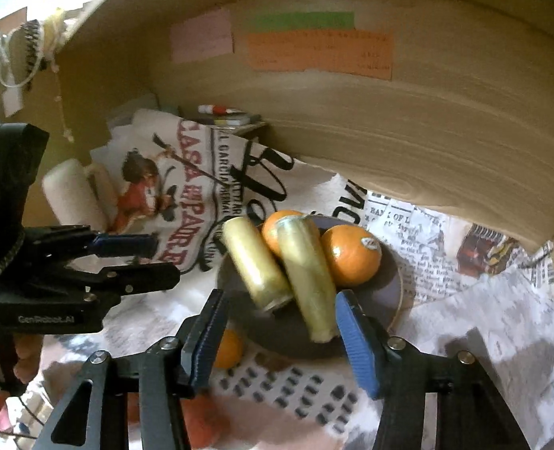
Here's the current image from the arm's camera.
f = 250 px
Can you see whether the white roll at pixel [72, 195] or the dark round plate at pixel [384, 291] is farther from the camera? white roll
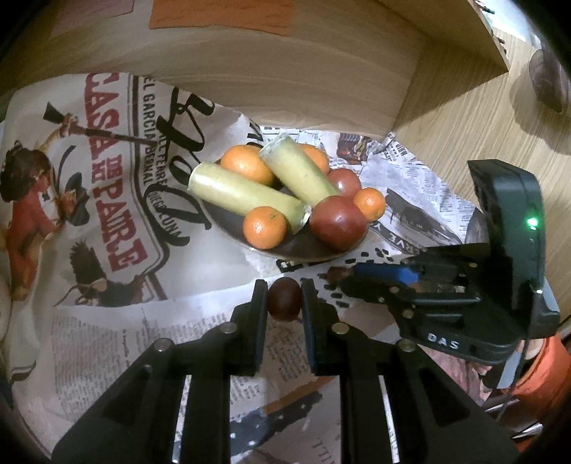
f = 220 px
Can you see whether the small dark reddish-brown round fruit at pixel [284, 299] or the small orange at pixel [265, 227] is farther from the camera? small orange
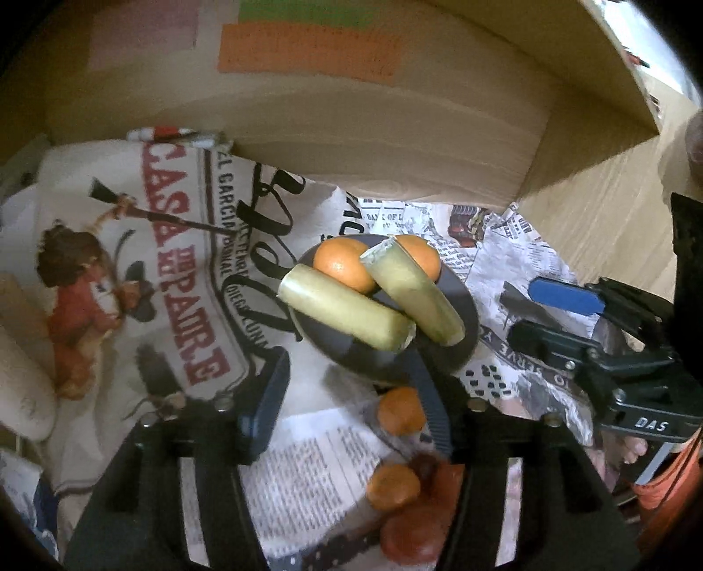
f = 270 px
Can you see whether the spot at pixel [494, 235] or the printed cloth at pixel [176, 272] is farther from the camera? spot at pixel [494, 235]
